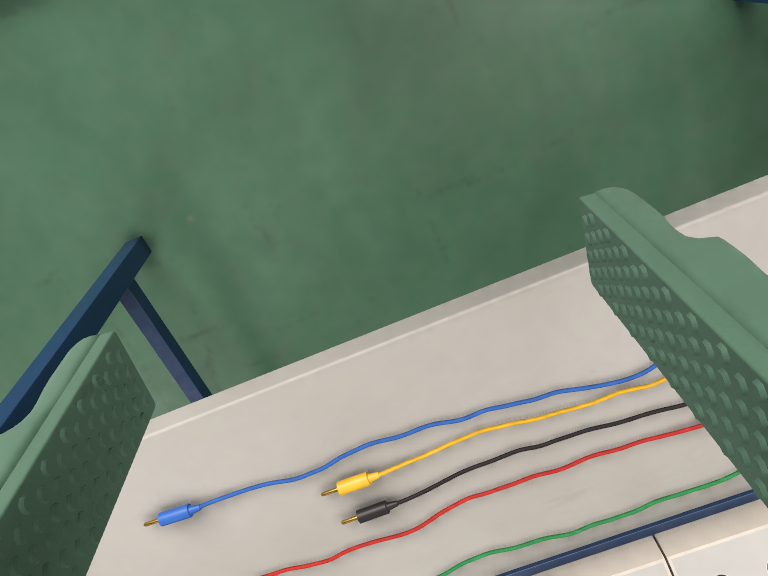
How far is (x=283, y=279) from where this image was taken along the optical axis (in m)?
1.394

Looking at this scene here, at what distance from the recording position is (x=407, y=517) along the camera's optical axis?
63.6 cm

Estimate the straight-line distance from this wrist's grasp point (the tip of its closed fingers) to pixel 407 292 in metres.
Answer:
1.281

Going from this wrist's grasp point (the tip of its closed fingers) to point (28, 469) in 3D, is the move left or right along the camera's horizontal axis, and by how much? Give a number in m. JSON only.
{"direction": "left", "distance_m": 0.051}

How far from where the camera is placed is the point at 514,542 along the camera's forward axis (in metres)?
0.660

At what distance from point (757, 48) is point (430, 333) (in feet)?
3.563

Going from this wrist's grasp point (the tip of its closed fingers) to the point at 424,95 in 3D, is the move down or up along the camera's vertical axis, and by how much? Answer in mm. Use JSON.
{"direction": "up", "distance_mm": 372}

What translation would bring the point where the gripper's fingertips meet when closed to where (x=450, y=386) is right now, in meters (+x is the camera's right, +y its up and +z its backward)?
(0.065, -0.082, -0.424)

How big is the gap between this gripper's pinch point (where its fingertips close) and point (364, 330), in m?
1.320

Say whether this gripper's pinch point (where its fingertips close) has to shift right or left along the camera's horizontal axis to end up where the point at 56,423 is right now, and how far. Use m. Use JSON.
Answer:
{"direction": "left", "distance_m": 0.052}

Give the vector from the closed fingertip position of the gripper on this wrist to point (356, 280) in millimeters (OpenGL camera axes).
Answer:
(-53, 21, -1260)

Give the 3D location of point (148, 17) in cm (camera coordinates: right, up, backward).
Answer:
(-41.8, 48.0, -115.2)

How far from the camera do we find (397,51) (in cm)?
120.2

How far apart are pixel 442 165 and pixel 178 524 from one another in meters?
0.887

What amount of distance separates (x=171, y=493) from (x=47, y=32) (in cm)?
93.6

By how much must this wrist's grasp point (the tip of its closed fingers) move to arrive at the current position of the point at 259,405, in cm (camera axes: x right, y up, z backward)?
(-10.2, -9.8, -42.1)

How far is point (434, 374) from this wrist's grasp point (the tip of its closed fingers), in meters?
0.426

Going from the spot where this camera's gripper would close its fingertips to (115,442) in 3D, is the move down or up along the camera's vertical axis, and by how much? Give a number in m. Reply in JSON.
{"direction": "down", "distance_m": 0.027}

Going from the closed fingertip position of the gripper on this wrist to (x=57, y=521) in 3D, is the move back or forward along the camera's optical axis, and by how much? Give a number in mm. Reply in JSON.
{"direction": "back", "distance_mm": 38}

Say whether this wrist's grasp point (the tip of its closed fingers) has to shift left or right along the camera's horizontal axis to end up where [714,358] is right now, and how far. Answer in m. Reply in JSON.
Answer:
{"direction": "right", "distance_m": 0.052}
